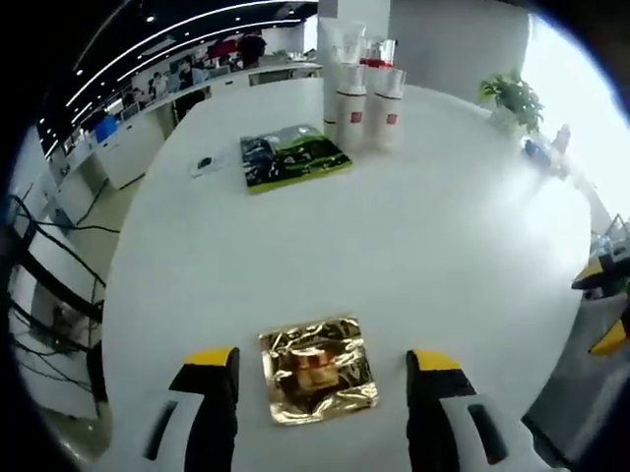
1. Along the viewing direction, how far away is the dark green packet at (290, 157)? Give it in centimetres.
22.6 centimetres
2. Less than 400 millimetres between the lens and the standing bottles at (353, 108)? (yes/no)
yes
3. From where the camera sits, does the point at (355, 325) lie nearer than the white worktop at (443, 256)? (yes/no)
yes
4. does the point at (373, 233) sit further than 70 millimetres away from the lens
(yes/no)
yes
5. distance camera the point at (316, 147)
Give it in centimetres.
23.6 centimetres
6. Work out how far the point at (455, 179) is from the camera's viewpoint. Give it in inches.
8.9 inches
